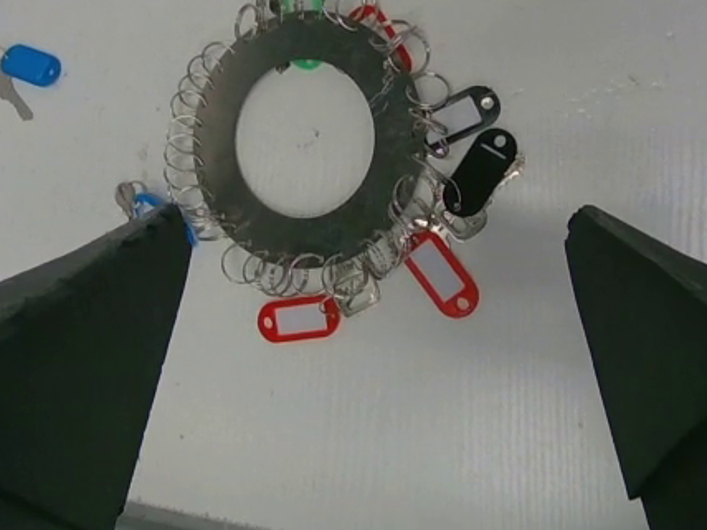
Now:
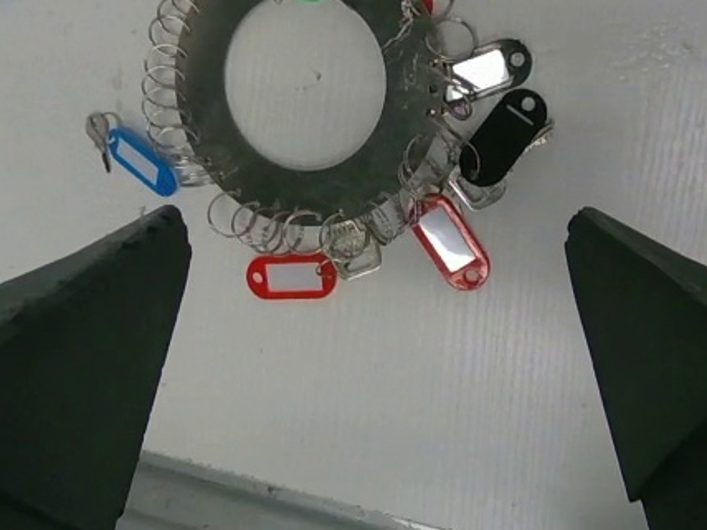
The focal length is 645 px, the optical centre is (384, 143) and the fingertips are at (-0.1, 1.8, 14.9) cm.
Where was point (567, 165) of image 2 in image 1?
[539, 194]
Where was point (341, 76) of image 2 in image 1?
[336, 132]
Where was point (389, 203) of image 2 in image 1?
[383, 240]
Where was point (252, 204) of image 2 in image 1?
[261, 252]
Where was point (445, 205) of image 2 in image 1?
[433, 239]
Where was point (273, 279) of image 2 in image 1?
[282, 323]
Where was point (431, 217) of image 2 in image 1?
[422, 250]
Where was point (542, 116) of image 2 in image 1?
[513, 150]
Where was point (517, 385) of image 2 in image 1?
[514, 411]
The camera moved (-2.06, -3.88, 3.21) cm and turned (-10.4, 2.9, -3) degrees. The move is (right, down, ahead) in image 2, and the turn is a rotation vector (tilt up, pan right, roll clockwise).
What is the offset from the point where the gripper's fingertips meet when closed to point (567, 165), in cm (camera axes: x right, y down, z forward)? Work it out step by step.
Match in image 1: (539, 194)
Lens distortion: small
With the camera's turn undone = (539, 194) rotated by (10.4, -2.9, 3) degrees = (505, 84)
Shift in y = 84 - 165 = -81 px
Pixels from centre = 84 - 143 = -59 px
Depth = (focal length * move down - pixels from centre * move ahead) / shift = (645 * (-3.88) - (-59) * 3.21) / (-81) = (-2502.6 - (-189.39)) / (-81) = -2313.21 / (-81) = 28.6 cm
Right of the camera = (x - centre x) * depth / focal length = (567 - 384) * 28.6 / 645 = 8.1 cm
Down from the camera = (y - centre y) * depth / focal length = (165 - 143) * 28.6 / 645 = 1.0 cm
From the fingertips = (right, down, depth) - fingertips = (8.1, 1.0, 28.6) - (-0.1, 1.8, 14.9) = (8.2, -0.8, 13.7) cm
If I closed now, would that point be between the fingertips? no
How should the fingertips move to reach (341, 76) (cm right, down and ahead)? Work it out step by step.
Match in image 1: (336, 132)
Lens distortion: small
With the camera's turn undone = (336, 132) rotated by (10.4, -2.9, 3) degrees = (305, 9)
Shift in y = 9 - 76 = -67 px
Pixels from centre = 9 - 143 = -134 px
Depth = (focal length * move down - pixels from centre * move ahead) / shift = (645 * (-3.88) - (-134) * 3.21) / (-67) = (-2502.6 - (-430.14)) / (-67) = -2072.46 / (-67) = 30.9 cm
Right of the camera = (x - centre x) * depth / focal length = (341 - 384) * 30.9 / 645 = -2.1 cm
Down from the camera = (y - centre y) * depth / focal length = (76 - 143) * 30.9 / 645 = -3.2 cm
From the fingertips = (right, down, depth) - fingertips = (-2.1, -3.2, 30.9) - (-0.1, 1.8, 14.9) = (-2.0, -5.0, 16.0) cm
If I closed now, would that point be between the fingertips? no
